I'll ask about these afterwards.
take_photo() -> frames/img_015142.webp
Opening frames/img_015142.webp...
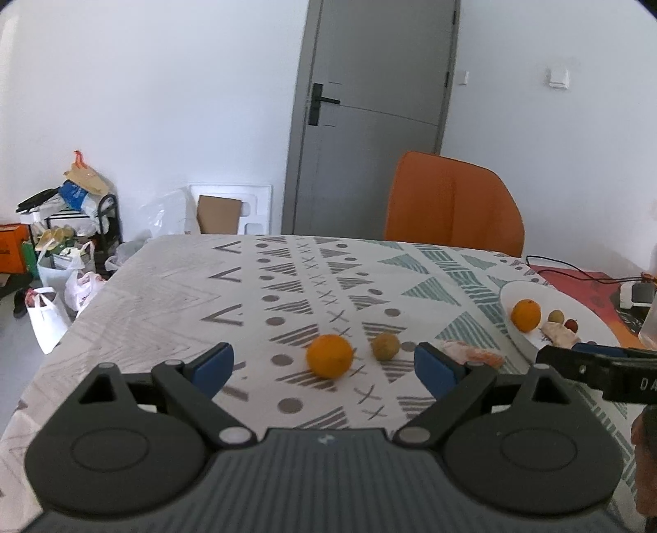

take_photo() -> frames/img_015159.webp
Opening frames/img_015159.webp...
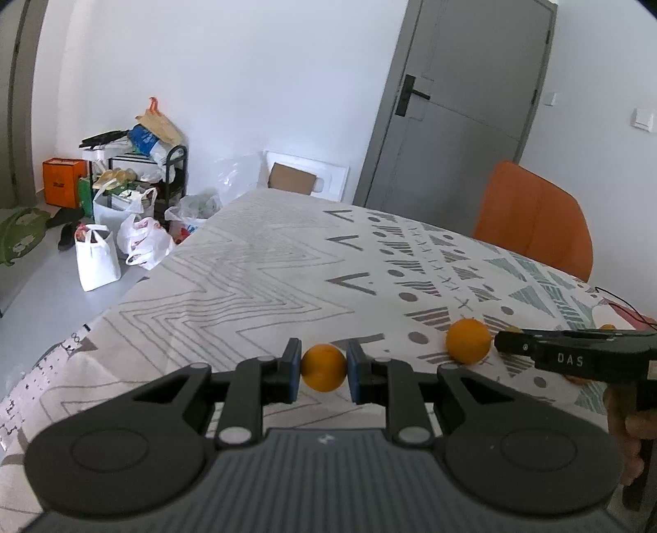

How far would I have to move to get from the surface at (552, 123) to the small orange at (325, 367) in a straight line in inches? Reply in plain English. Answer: Straight-line distance, the surface at (552, 123) to the small orange at (325, 367): 70.6 inches.
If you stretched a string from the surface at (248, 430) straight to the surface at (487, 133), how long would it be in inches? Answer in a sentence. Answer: Measured point to point, the surface at (248, 430) and the surface at (487, 133) are 71.8 inches apart.
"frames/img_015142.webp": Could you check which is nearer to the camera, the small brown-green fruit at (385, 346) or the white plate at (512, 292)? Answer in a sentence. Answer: Comparing the small brown-green fruit at (385, 346) and the white plate at (512, 292), the smaller distance from the camera belongs to the small brown-green fruit.
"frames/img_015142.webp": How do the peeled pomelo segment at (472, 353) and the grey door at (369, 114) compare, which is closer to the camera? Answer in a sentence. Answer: The nearer to the camera, of the peeled pomelo segment at (472, 353) and the grey door at (369, 114), is the peeled pomelo segment.
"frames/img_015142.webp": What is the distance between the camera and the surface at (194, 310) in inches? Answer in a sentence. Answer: The z-distance from the camera to the surface at (194, 310) is 11.6 inches.
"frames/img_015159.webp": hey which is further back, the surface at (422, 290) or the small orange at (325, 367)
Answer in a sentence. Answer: Comparing the small orange at (325, 367) and the surface at (422, 290), the more distant object is the surface at (422, 290).
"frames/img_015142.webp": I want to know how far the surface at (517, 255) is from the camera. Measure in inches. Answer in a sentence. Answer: The camera sees the surface at (517, 255) at a depth of 30.8 inches.
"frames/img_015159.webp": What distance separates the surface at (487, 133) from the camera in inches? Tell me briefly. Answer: The surface at (487, 133) is at a depth of 55.3 inches.
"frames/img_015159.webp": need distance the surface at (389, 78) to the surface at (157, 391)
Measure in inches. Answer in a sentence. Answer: The 3D distance between the surface at (389, 78) and the surface at (157, 391) comes to 64.8 inches.
